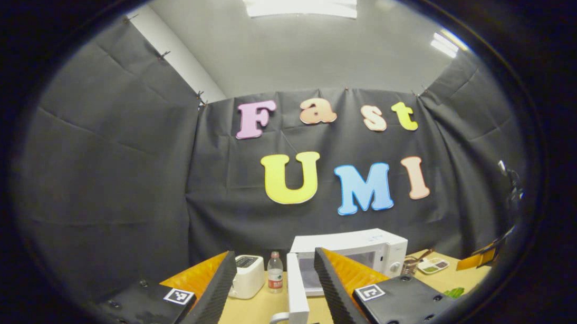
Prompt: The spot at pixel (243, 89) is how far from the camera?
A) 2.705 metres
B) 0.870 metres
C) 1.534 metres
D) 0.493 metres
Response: A) 2.705 metres

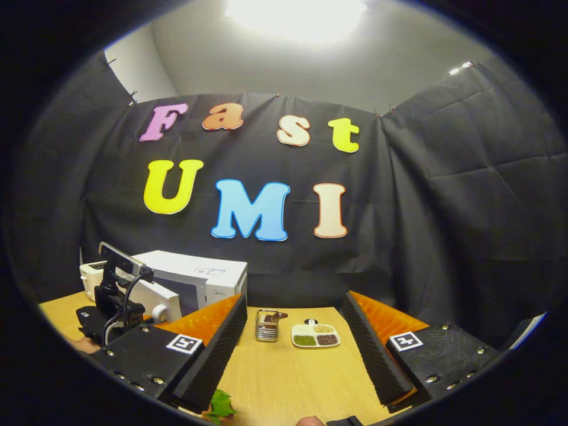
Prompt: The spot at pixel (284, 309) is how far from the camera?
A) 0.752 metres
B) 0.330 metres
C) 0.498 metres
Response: A) 0.752 metres

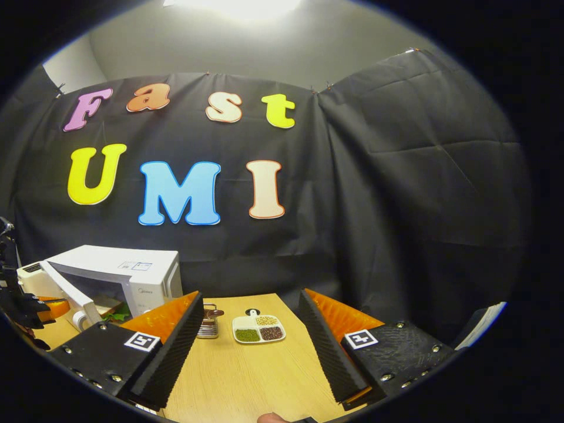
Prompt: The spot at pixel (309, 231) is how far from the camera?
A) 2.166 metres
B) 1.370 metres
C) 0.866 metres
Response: C) 0.866 metres

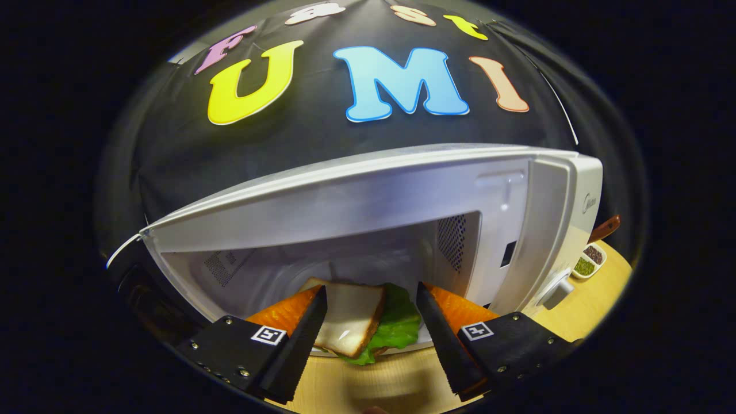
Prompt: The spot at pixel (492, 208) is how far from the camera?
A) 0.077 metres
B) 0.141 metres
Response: A) 0.077 metres

